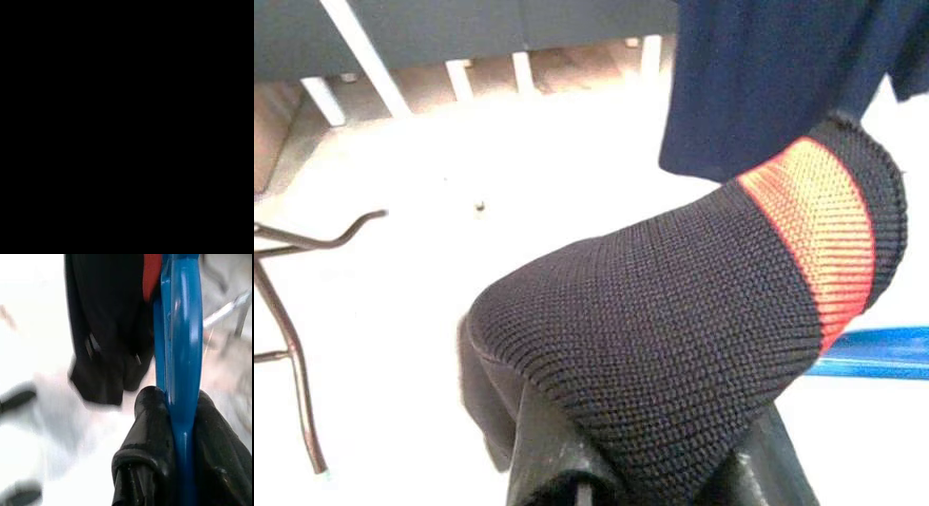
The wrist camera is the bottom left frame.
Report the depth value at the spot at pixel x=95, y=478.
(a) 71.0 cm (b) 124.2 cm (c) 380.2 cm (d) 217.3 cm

a

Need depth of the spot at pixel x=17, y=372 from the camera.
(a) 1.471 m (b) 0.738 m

b

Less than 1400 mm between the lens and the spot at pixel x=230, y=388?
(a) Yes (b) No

a

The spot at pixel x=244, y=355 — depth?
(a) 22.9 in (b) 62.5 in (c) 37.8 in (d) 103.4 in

c

